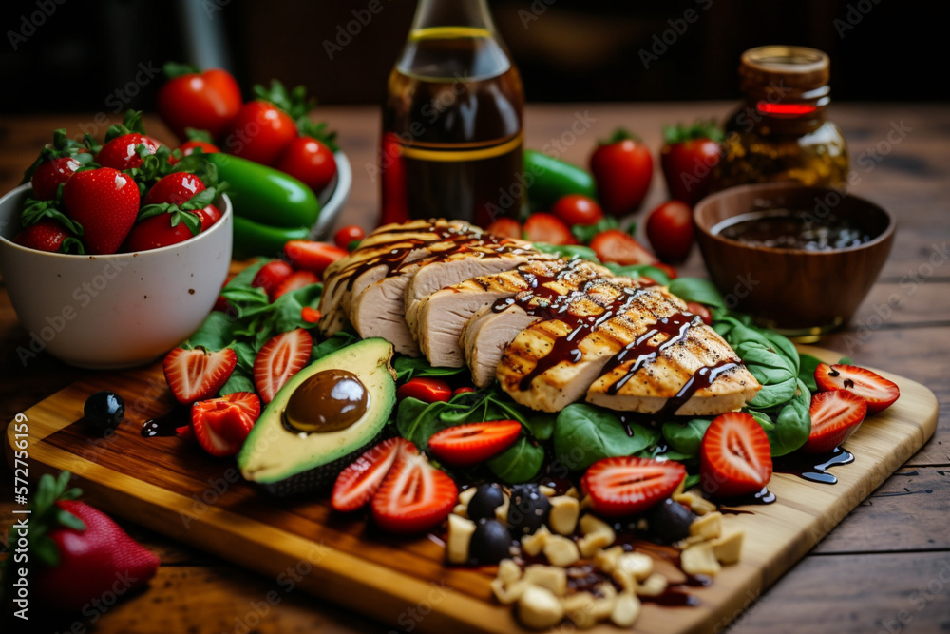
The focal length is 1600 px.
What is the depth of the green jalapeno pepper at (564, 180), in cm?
104.4
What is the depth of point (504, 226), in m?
0.95
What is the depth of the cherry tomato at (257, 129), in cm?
102.1
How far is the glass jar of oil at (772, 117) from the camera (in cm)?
93.2
